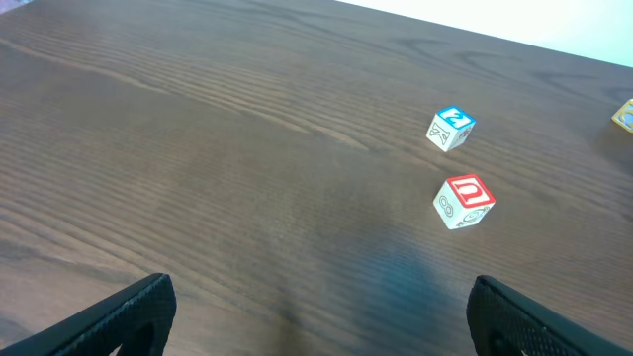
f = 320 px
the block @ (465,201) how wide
1.6 inches
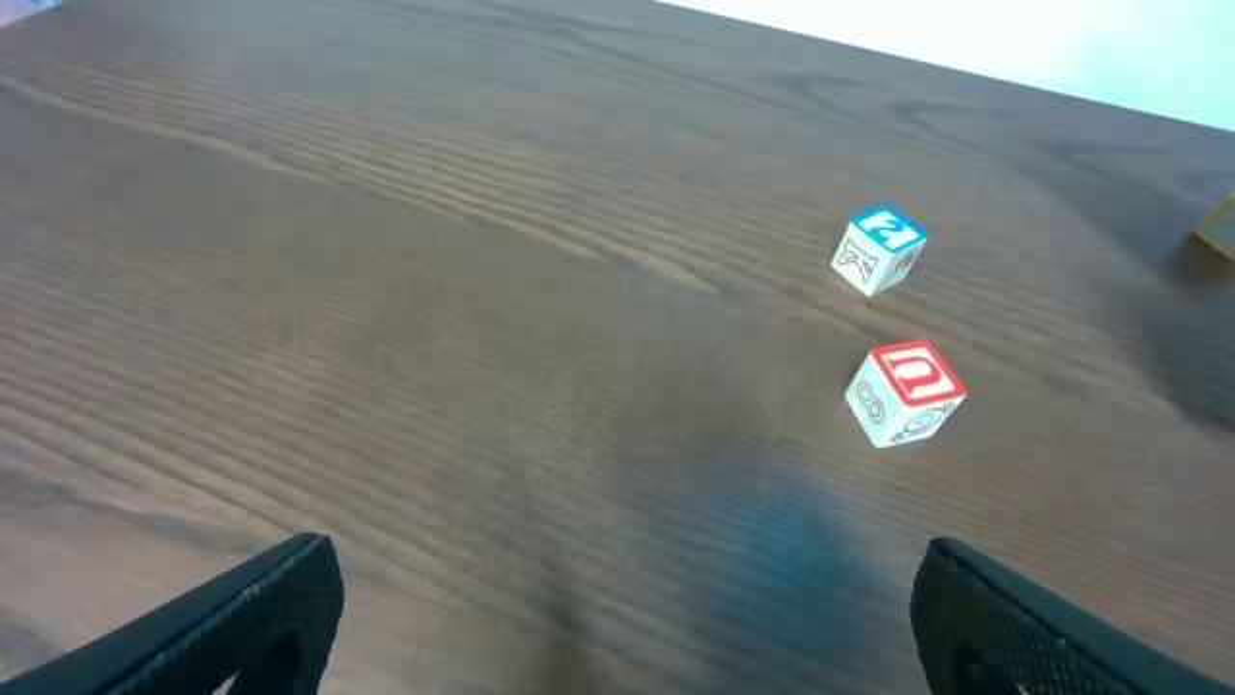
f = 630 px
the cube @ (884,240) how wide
1.5 inches
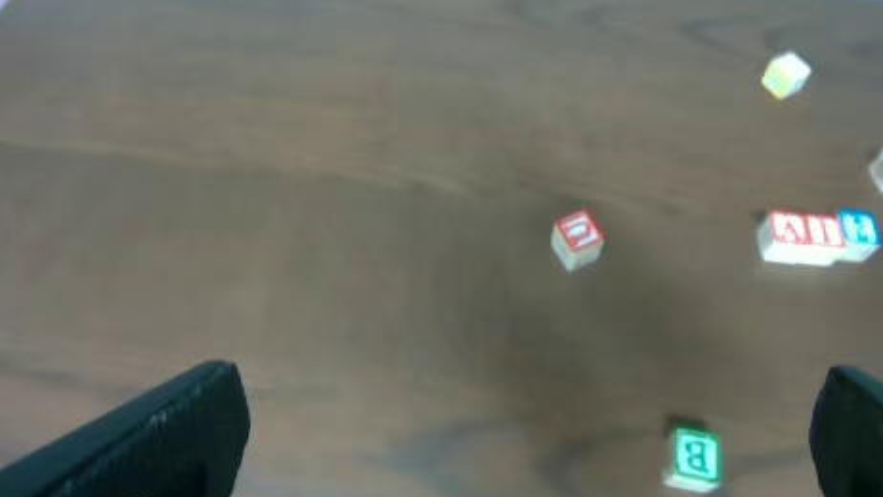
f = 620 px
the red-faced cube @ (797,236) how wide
1.6 inches
